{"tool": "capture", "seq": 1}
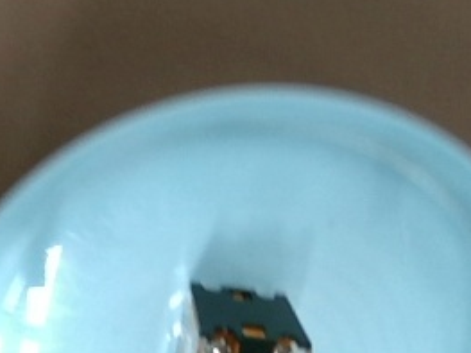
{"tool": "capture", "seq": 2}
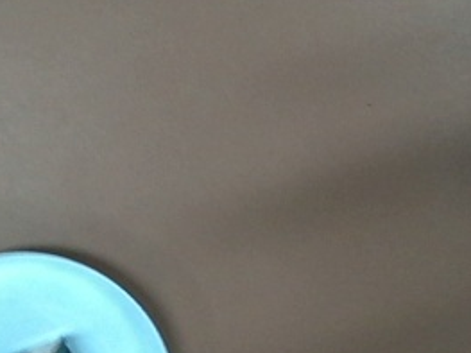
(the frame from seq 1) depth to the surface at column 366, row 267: 197 millimeters.
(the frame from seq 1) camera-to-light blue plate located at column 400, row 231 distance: 195 millimeters.
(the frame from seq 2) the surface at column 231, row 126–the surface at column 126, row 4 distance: 100 millimeters.
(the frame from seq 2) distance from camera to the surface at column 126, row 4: 430 millimeters.
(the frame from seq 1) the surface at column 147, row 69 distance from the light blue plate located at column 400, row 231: 83 millimeters.
